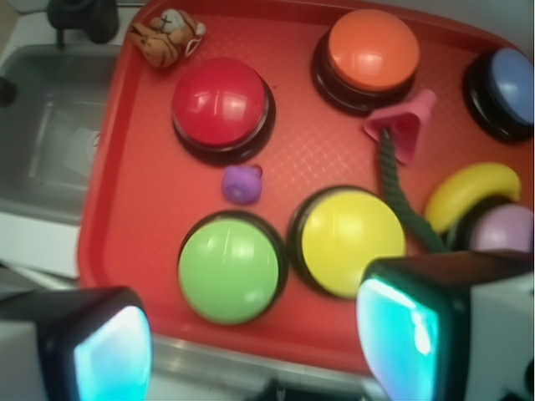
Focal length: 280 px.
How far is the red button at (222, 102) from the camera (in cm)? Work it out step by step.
Physical size ~ 6.9 cm
Edge pixels: (173, 102), (265, 102)
Size in pixels = 265 - 173 = 92 px
Depth = focal length * physical size / size in pixels = 280 * 6.9 / 92 = 21.0 cm
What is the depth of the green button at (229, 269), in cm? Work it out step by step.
Physical size ~ 7.3 cm
Edge pixels: (229, 218), (229, 323)
Size in pixels = 323 - 218 = 105 px
Depth = focal length * physical size / size in pixels = 280 * 7.3 / 105 = 19.5 cm
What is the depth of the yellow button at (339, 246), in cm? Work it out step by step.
Physical size ~ 7.0 cm
Edge pixels: (310, 273), (386, 205)
Size in pixels = sqrt((386 - 310)**2 + (273 - 205)**2) = 102 px
Depth = focal length * physical size / size in pixels = 280 * 7.0 / 102 = 19.2 cm
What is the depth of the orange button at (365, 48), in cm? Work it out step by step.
Physical size ~ 6.9 cm
Edge pixels: (328, 44), (418, 56)
Size in pixels = sqrt((418 - 328)**2 + (56 - 44)**2) = 91 px
Depth = focal length * physical size / size in pixels = 280 * 6.9 / 91 = 21.2 cm
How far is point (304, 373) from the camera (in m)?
0.206
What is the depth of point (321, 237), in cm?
18.7
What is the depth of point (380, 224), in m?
0.185
